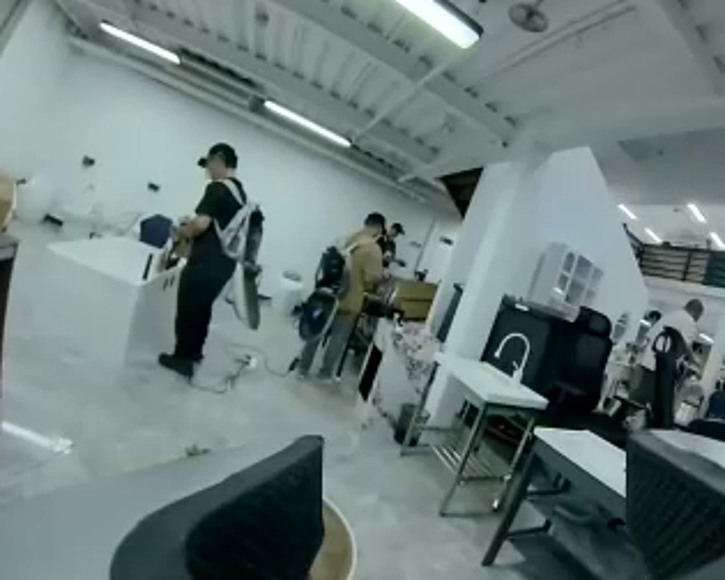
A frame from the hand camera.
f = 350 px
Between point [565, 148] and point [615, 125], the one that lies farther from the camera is point [565, 148].
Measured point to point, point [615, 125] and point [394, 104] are 2.23 m apart.
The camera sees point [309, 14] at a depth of 2.32 m.
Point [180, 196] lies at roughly 5.30 m from the camera.
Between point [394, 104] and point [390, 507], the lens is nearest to point [390, 507].
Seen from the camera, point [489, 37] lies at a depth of 1.92 m.
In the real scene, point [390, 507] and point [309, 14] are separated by 3.33 m, point to point.
